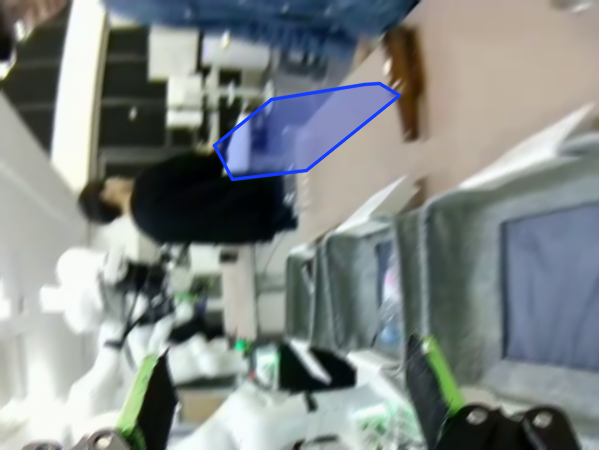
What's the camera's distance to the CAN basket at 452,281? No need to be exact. 480 mm.
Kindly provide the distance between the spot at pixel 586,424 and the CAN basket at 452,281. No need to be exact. 222 mm.
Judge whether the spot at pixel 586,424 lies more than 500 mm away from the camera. No.
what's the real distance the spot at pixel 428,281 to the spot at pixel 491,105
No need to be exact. 228 mm.
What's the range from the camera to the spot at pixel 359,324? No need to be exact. 768 mm.
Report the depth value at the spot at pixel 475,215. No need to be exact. 480 mm.
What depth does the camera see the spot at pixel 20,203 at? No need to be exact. 3235 mm.
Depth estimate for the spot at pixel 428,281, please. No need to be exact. 467 mm.
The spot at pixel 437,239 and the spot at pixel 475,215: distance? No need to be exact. 57 mm.
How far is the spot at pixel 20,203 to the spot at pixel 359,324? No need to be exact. 3501 mm.
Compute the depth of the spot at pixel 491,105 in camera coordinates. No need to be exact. 492 mm.
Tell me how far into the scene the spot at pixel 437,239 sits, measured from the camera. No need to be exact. 473 mm.
